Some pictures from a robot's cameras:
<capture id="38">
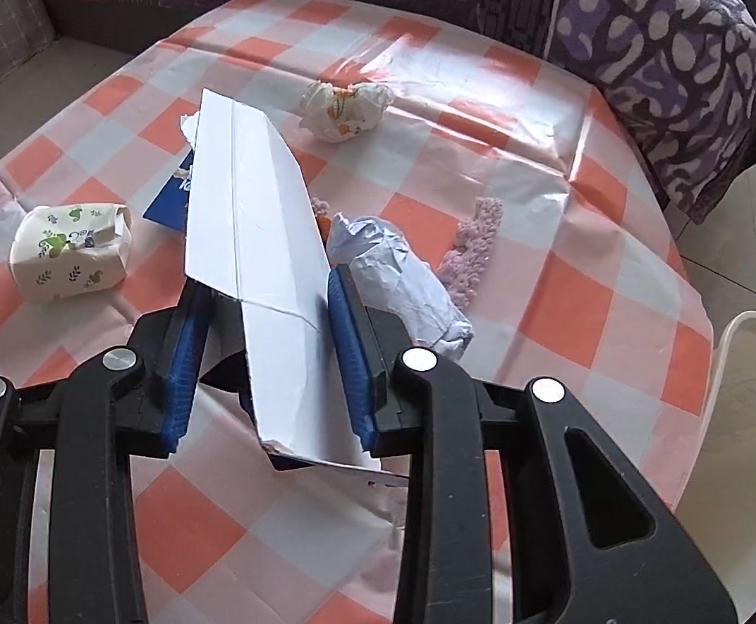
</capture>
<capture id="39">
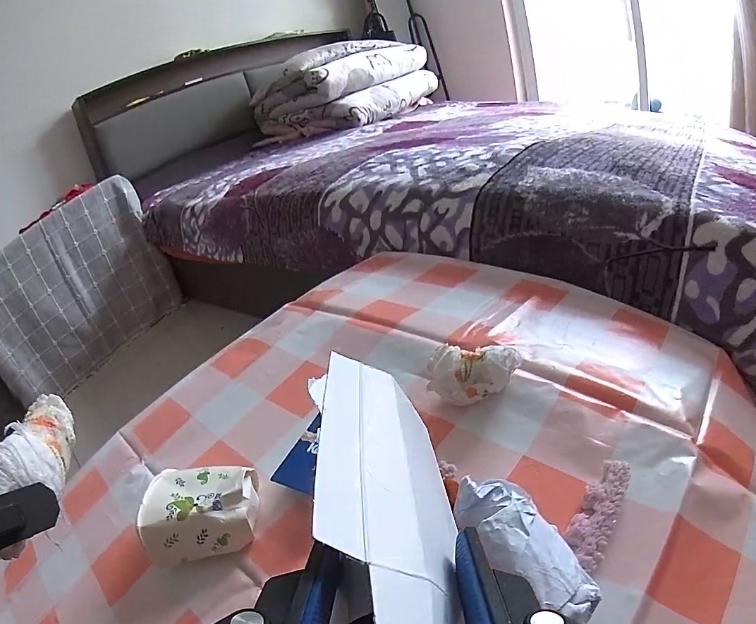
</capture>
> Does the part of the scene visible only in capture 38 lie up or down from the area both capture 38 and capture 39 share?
Down
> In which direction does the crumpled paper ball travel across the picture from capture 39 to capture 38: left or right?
Left
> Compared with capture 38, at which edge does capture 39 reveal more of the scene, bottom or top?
Top
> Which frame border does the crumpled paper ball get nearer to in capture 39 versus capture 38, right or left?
Right
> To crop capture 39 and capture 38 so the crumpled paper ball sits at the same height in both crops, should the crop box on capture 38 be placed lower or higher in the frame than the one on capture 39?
Higher
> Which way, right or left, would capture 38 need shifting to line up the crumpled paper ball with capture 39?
Right
